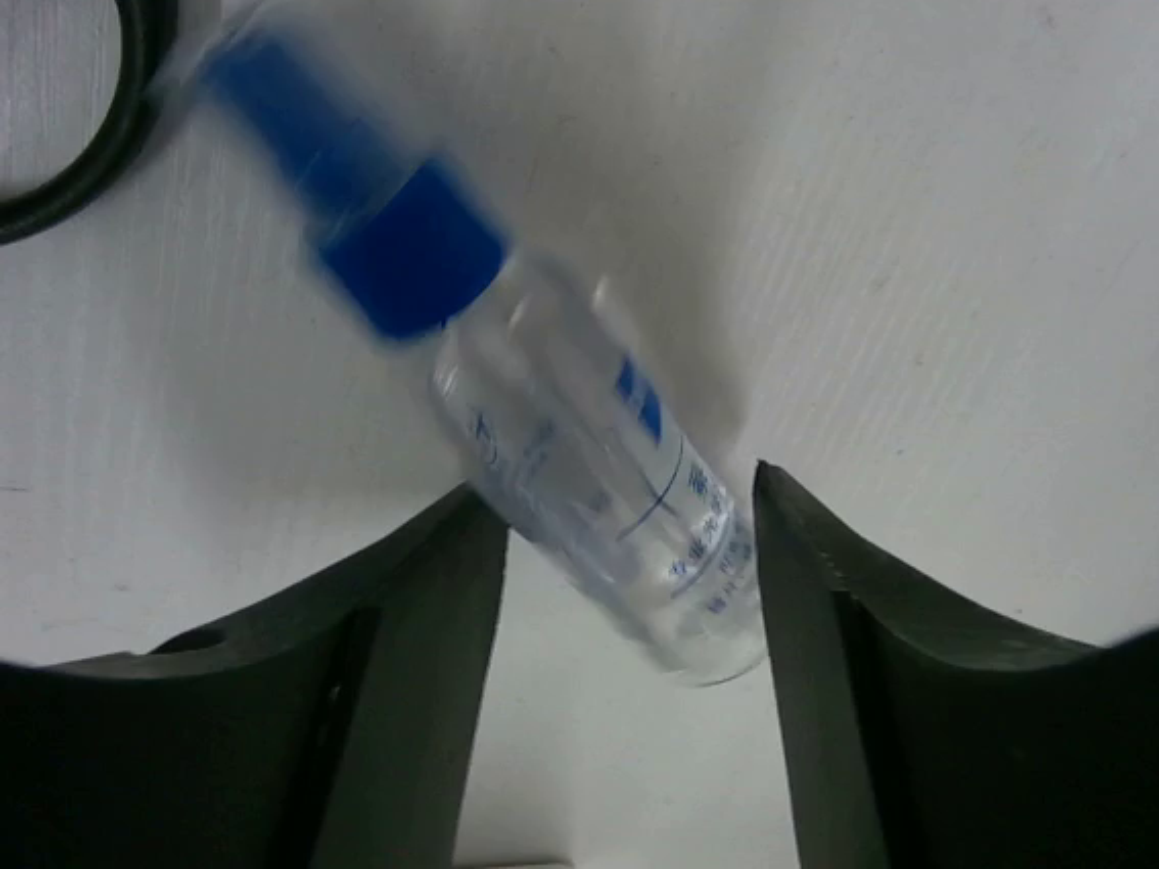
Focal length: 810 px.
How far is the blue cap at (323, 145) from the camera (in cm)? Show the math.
Physical span: about 4.4 cm
Opposite edges: (231, 35), (461, 309)
Apparent span = sqrt((461 - 231)^2 + (309 - 35)^2) = 358 px
Depth = focal length * physical span / apparent span = 810 * 4.4 / 358 = 10.0 cm
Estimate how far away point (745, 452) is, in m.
0.165
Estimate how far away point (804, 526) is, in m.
0.110
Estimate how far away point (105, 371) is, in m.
0.121
